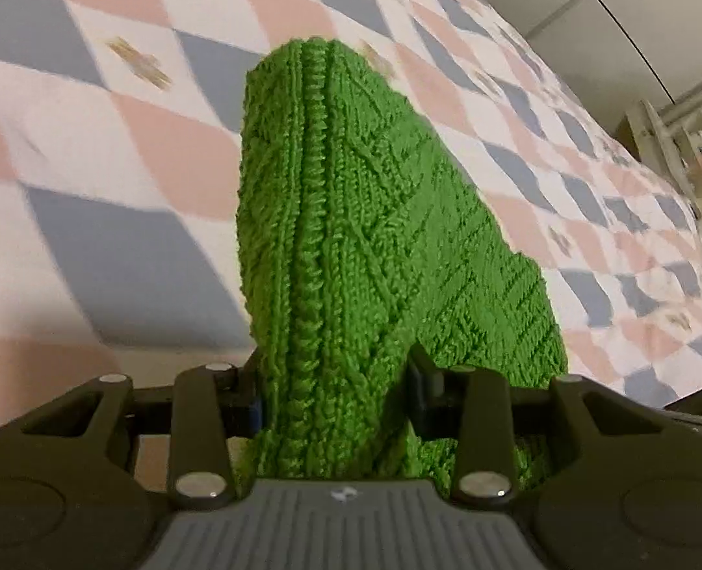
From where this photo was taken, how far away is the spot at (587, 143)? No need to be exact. 48 inches
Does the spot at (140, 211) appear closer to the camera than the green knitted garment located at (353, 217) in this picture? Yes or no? No
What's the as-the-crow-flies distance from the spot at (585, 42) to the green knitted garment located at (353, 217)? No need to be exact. 97 inches
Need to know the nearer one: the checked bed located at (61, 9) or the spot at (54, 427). The spot at (54, 427)
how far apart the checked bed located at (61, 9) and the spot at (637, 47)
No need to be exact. 97 inches
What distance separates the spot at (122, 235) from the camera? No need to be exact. 14 inches
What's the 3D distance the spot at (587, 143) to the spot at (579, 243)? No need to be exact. 18 inches
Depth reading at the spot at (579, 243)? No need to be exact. 37 inches
